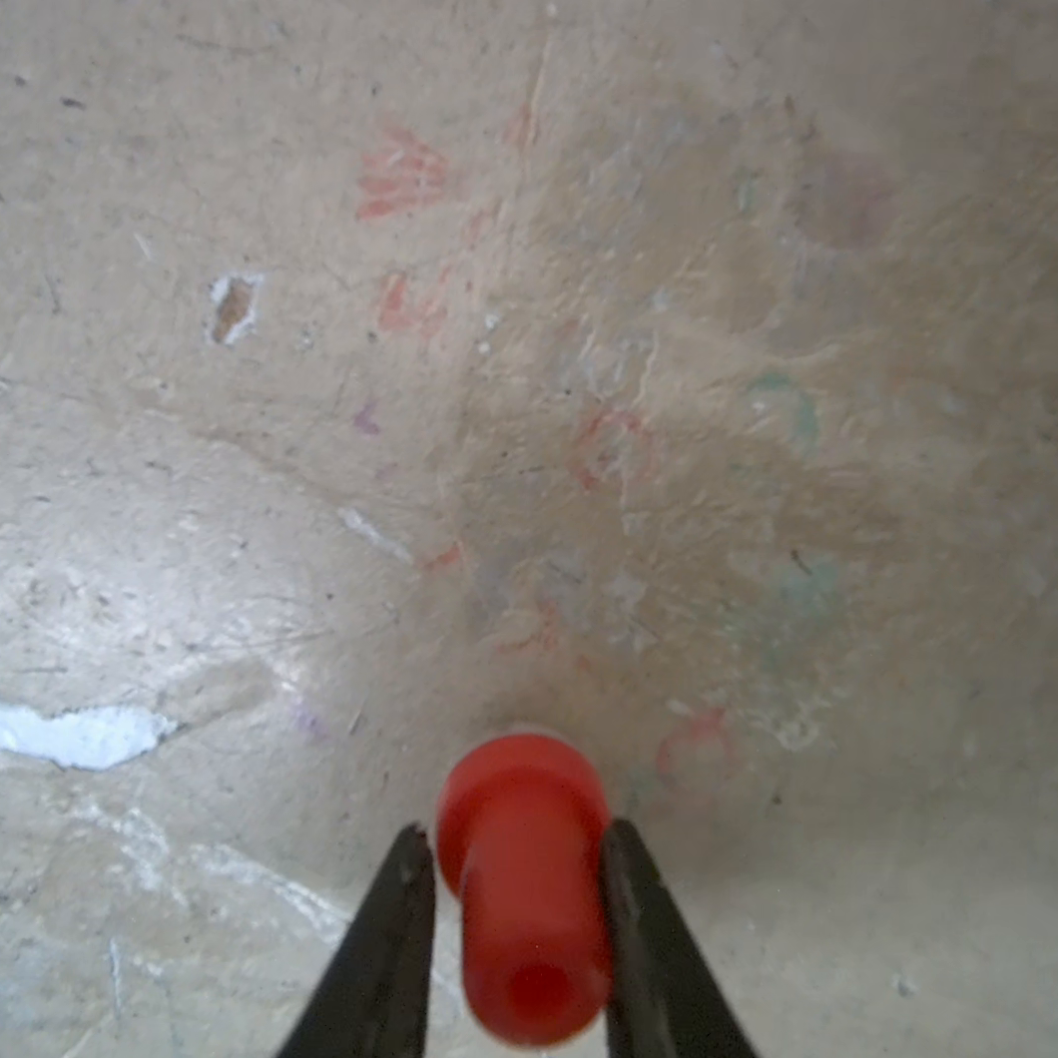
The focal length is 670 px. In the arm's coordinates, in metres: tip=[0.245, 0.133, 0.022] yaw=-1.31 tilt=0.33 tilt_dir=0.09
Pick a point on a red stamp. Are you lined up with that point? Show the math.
Red stamp: at (521, 876)
Spot straight below the gripper: (516, 862)
Error right in the image ≈ 0.000 m
Error up in the image ≈ 0.007 m, after correcting for the viewing angle (in raw pixels, the point is below the landing spot)
Image right, in the arm's axes = (cos(yaw), sin(yaw)) = (cos(-1.31), sin(-1.31)) = (0.258, -0.966)
Image up, in the arm's axes = (-sin(yaw), cos(yaw)) = (0.966, 0.258)
Move = error right · image right + error up · image up = 0.000 · (0.258, -0.966) + 0.007 · (0.966, 0.258) = (0.007, 0.002) m
New position = tip + move = (0.245, 0.133) + (0.007, 0.002) = (0.252, 0.135) m
Length of the move = √(0.007² + 0.002²) = 0.007 m
Lined up (within 0.02 m)? 0.007 < 0.02, so yes
